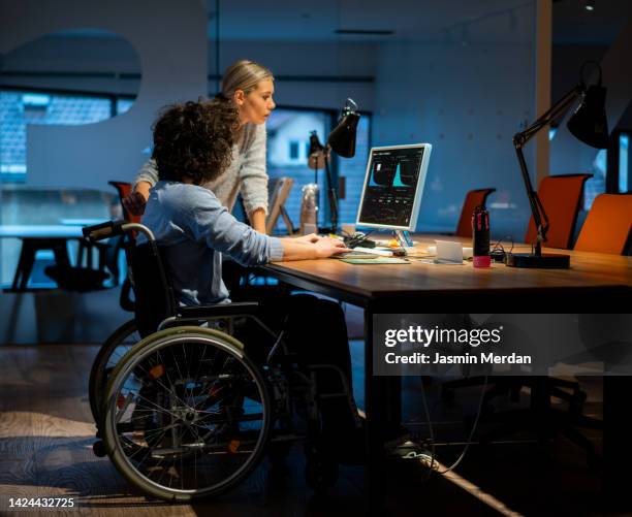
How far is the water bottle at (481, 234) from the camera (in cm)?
299.4
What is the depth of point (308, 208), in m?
4.703
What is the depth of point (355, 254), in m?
3.439
